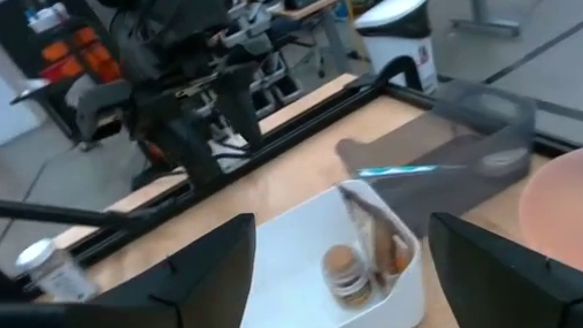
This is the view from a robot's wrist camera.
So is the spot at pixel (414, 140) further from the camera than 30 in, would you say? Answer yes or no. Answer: no
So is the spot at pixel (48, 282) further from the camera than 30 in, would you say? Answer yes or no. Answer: no
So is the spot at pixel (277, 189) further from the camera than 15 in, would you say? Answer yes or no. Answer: yes
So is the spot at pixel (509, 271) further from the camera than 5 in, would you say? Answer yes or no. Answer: no
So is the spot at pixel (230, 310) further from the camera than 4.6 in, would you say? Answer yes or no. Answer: no
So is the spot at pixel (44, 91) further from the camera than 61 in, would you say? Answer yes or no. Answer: yes
